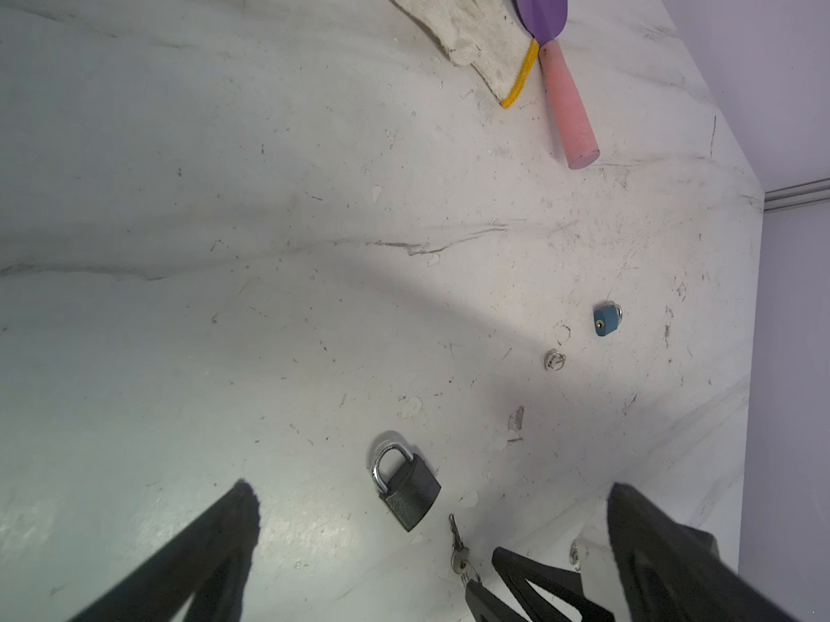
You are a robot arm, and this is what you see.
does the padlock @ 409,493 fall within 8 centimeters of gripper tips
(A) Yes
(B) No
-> (B) No
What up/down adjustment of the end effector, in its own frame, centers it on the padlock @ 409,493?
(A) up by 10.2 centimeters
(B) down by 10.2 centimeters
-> (B) down by 10.2 centimeters
